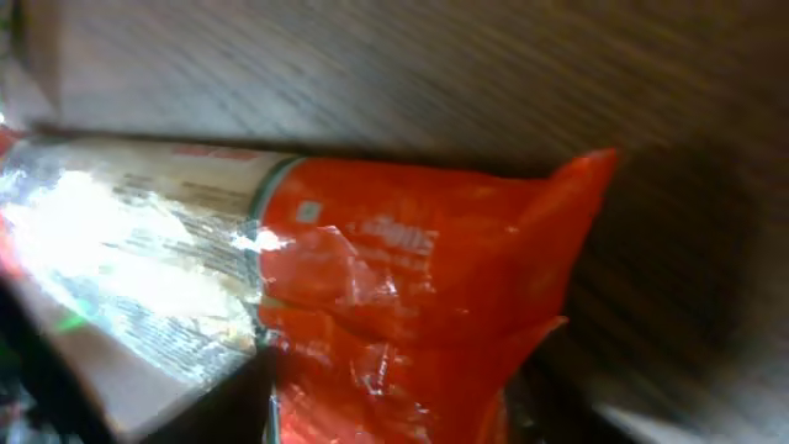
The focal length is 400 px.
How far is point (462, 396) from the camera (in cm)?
6.9
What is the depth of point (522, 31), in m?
0.076
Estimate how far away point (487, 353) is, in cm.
6.9
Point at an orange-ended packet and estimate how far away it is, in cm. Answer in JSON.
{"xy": [417, 257], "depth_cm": 6.8}
